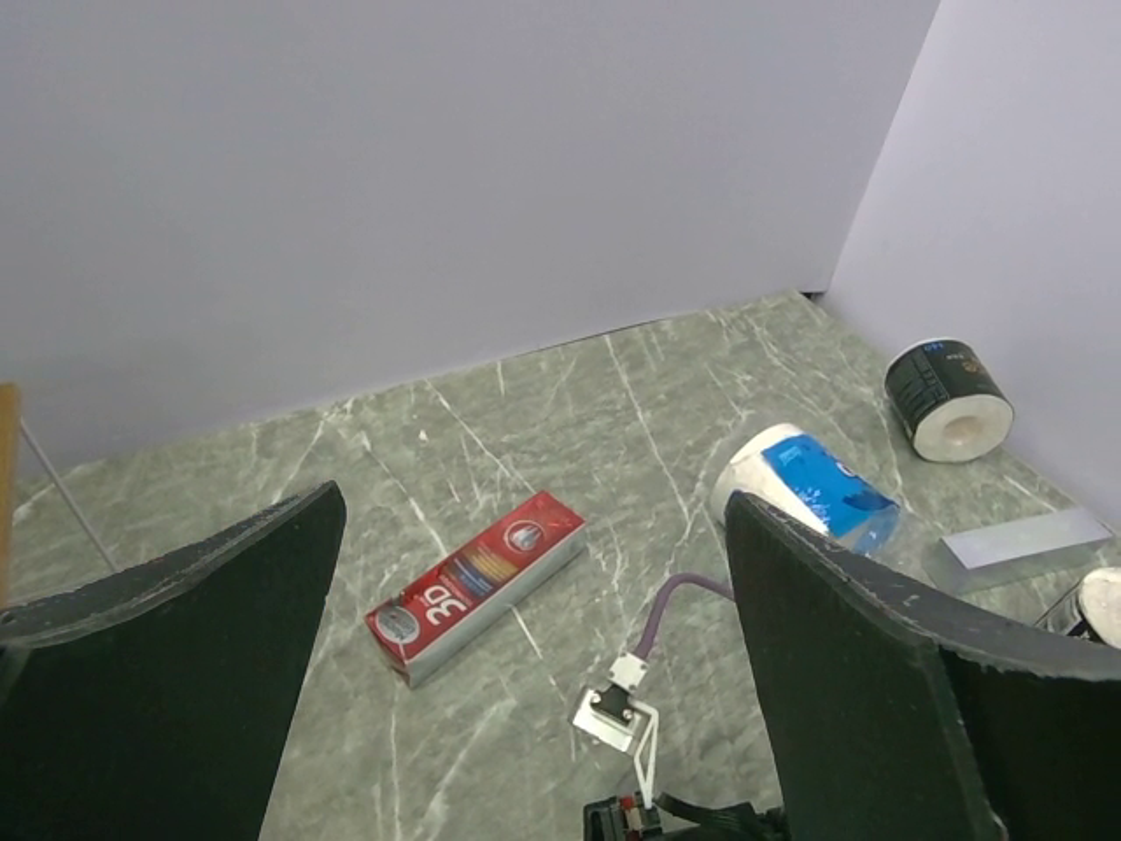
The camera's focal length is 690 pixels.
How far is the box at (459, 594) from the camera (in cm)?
58.0
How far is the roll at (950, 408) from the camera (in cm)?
73.9
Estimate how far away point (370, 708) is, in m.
0.512
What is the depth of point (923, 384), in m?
0.730
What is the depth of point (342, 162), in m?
0.602
